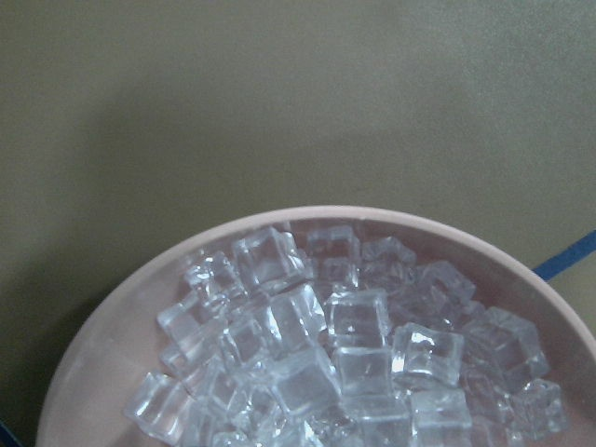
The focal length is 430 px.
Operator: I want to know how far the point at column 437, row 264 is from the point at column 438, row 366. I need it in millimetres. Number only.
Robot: 44
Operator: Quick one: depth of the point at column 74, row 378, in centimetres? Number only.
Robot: 14.6
